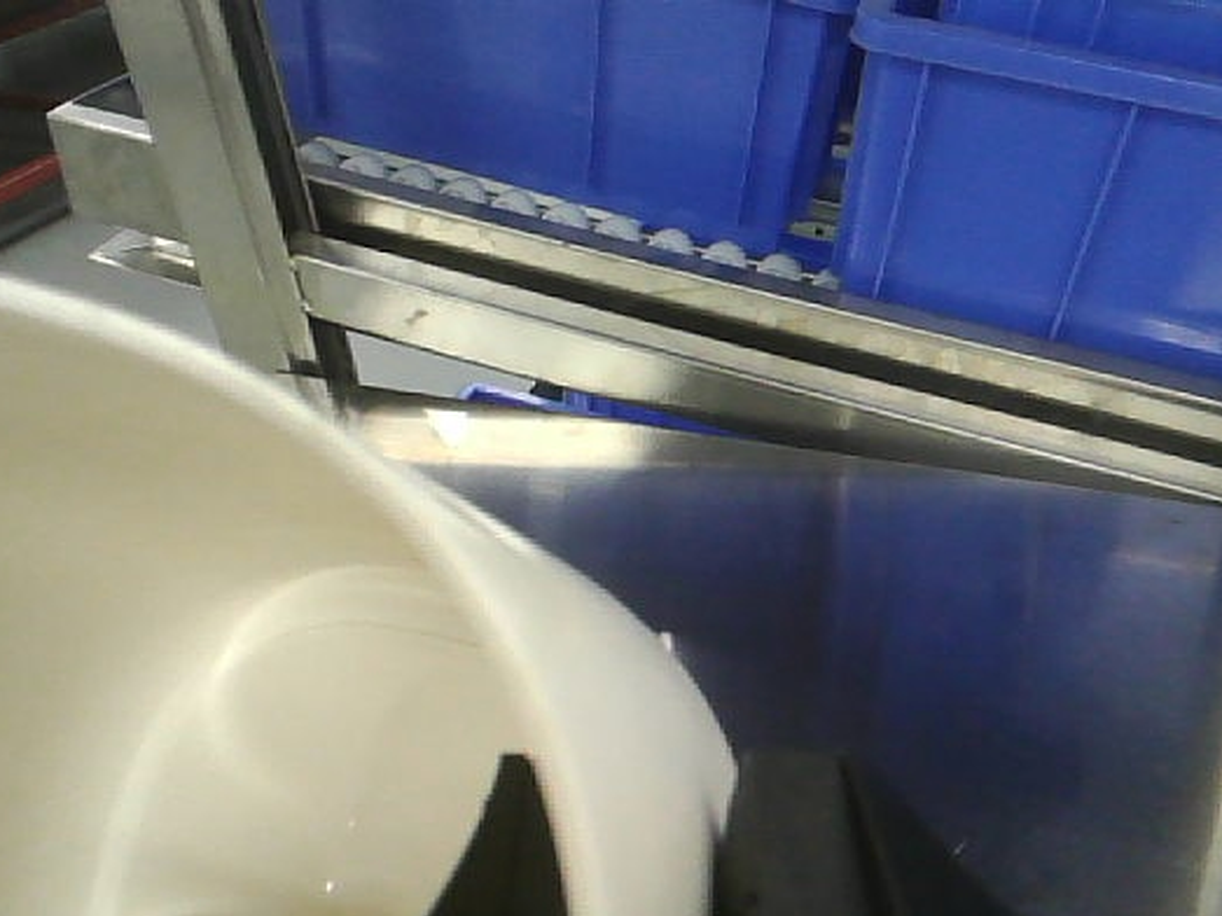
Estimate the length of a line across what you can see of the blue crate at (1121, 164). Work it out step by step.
Real size ≈ 14.0 cm
Endpoints: (1088, 345), (1141, 63)
Size in pixels = sqrt((1141 - 1088)^2 + (345 - 63)^2) = 287 px
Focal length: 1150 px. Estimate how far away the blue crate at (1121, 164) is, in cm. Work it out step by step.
Distance from the camera = focal length * real size / size in pixels = 1150 * 14.0 / 287 = 56.1 cm
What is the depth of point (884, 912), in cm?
8.6
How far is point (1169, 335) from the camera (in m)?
0.576
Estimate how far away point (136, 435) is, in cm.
12.6
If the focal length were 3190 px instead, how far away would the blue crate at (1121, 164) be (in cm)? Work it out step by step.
Distance from the camera = focal length * real size / size in pixels = 3190 * 14.0 / 287 = 155.6 cm
